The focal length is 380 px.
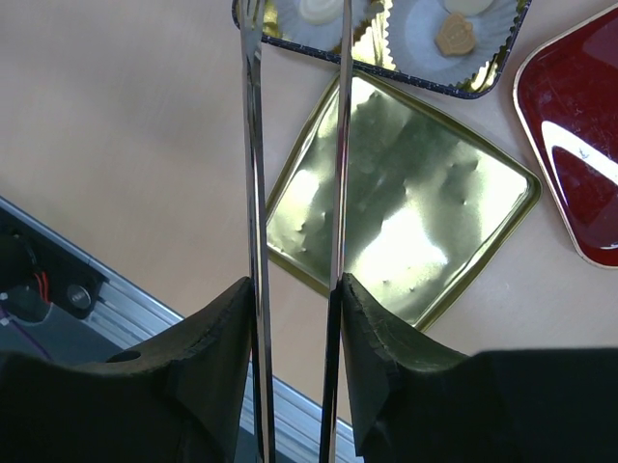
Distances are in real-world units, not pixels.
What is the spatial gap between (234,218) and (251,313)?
0.756 feet

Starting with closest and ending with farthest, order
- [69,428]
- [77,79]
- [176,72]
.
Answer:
[69,428] → [176,72] → [77,79]

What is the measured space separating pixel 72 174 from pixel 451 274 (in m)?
0.372

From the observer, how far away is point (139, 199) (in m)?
0.369

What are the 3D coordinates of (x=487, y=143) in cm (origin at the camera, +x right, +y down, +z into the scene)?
(12.7, -6.6, 27.3)

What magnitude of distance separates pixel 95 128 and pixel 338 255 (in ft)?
0.836

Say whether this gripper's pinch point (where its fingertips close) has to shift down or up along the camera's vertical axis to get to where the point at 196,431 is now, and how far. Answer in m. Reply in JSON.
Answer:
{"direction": "down", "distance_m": 0.018}

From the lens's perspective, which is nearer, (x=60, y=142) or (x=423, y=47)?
(x=423, y=47)

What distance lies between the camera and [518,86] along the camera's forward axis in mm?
250

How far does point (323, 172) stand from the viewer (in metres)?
0.315

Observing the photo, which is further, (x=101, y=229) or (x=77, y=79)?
(x=101, y=229)

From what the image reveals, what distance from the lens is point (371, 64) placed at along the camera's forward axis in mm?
251

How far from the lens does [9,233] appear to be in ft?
1.328

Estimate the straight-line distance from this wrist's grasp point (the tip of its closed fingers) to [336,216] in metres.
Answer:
0.176

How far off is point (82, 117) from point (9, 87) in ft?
0.266

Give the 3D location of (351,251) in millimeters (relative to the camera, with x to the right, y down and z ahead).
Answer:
(35, 15, 334)

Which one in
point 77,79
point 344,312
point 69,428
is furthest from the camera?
point 77,79

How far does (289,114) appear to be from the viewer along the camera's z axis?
30.6 centimetres

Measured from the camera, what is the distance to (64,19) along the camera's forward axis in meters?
0.323

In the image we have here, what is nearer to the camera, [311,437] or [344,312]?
[344,312]

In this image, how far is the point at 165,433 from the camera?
0.199ft

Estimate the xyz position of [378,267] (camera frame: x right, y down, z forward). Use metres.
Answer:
(0.059, 0.029, 0.333)

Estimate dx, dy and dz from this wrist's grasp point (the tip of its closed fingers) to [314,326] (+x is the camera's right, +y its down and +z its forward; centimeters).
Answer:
(0.9, 7.1, 22.3)

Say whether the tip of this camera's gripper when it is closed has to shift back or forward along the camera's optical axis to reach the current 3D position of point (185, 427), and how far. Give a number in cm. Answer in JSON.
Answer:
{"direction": "back", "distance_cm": 8.3}

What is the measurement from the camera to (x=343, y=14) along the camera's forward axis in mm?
256

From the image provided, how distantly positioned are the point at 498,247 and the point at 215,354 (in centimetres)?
27.6

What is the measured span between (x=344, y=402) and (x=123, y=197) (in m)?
0.305
